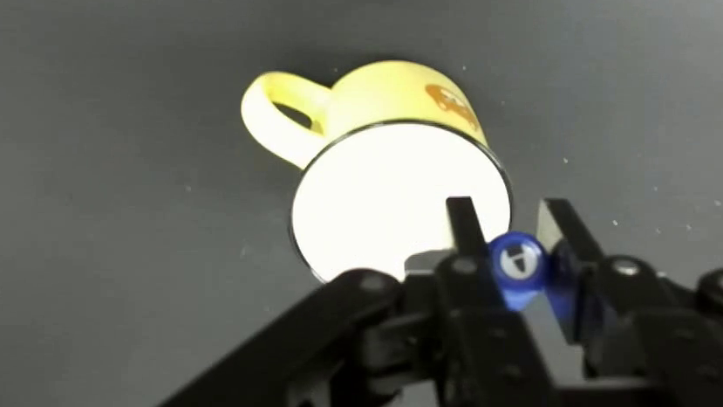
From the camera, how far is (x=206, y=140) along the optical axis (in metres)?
0.346

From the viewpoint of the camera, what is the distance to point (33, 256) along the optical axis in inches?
15.31

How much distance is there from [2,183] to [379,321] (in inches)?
12.53

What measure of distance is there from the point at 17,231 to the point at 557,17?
32.1 cm

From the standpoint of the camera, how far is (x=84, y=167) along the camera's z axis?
0.355 m

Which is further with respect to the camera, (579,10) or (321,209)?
(579,10)

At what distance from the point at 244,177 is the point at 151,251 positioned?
0.254 feet

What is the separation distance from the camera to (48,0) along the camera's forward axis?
0.305m

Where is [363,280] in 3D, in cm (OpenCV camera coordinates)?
(0.0, 1.4, 12.0)

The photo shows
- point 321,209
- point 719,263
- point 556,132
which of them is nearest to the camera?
point 321,209

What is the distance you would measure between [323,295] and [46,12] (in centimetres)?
26.1

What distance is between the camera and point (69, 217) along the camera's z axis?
373 millimetres

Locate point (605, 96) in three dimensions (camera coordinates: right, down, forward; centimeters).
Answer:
(13.0, -5.7, 33.0)

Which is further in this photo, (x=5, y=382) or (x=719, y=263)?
(x=5, y=382)

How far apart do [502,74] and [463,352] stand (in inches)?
9.93

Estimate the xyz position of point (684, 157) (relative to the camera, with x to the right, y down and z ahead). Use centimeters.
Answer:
(18.2, -2.6, 35.0)

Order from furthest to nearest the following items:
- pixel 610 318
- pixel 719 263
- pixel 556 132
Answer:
pixel 719 263 → pixel 556 132 → pixel 610 318

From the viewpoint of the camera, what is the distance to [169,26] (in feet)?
1.023

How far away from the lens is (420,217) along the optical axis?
25.8 cm

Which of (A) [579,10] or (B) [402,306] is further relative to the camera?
(A) [579,10]

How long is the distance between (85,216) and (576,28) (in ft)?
0.939

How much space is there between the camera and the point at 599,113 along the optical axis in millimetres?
336

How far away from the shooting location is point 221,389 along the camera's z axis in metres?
0.095
